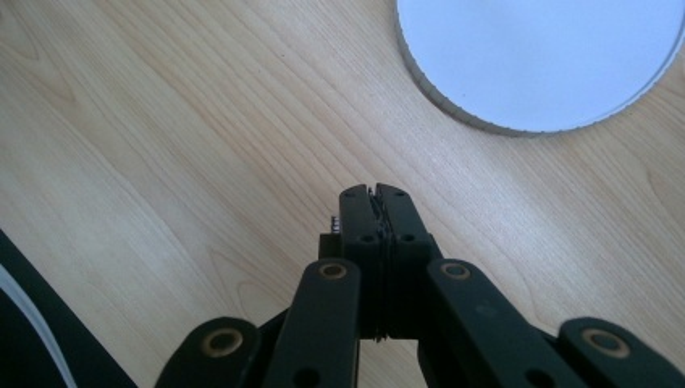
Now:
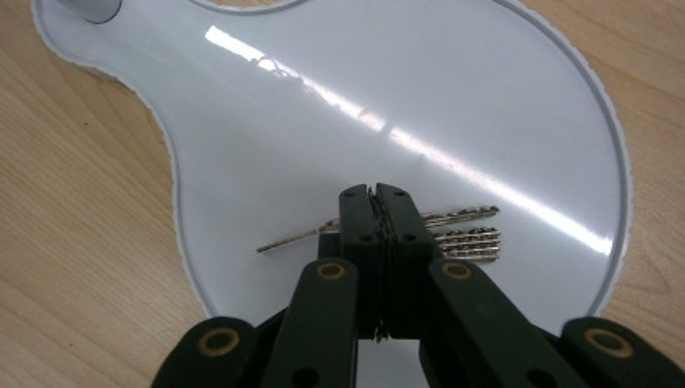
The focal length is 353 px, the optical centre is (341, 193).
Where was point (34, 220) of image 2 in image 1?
out of view
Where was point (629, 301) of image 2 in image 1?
[665, 99]
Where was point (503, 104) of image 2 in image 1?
out of view
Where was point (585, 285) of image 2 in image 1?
[647, 70]
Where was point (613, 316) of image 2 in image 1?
[653, 106]
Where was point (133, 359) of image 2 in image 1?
[326, 74]
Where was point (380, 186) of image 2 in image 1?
on the gripper
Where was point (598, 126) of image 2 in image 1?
out of view
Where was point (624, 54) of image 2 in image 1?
out of view
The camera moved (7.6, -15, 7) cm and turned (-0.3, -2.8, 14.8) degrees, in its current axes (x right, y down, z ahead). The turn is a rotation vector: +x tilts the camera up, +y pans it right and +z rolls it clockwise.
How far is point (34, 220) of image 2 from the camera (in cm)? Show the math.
In image 1: out of view, so can't triangulate
Estimated depth: about 16.3 cm
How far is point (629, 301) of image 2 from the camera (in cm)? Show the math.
In image 1: (665, 99)
Lens distortion: small
Corrected for the turn = (665, 99) rotated by (0.3, 2.8, -14.8) degrees = (661, 7)
Shift in y = 7 - 301 = -294 px
Pixels from centre = 7 - 193 = -186 px
Depth = (focal length * move down - pixels from centre * move ahead) / shift = (353 * (-15) - (-186) * 7) / (-294) = (-5295 - (-1302)) / (-294) = -3993 / (-294) = 13.6 cm
